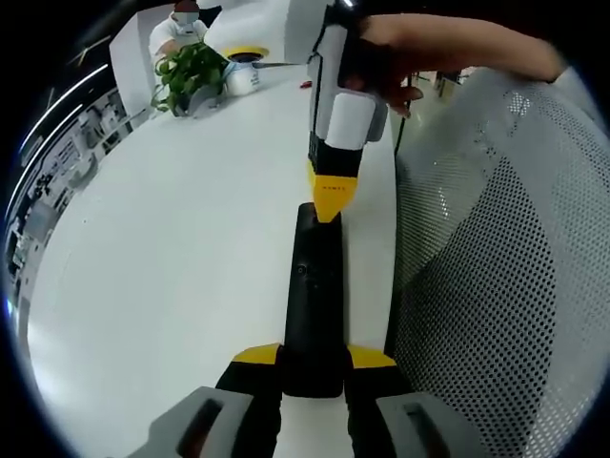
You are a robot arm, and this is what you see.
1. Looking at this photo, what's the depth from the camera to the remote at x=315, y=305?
Around 13.0cm
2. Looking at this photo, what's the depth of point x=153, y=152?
Around 32.3cm
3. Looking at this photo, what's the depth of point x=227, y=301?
Around 14.8cm
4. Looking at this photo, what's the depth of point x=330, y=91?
Around 7.3cm
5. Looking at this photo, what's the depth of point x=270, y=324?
Around 13.8cm
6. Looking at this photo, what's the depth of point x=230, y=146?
Around 28.1cm
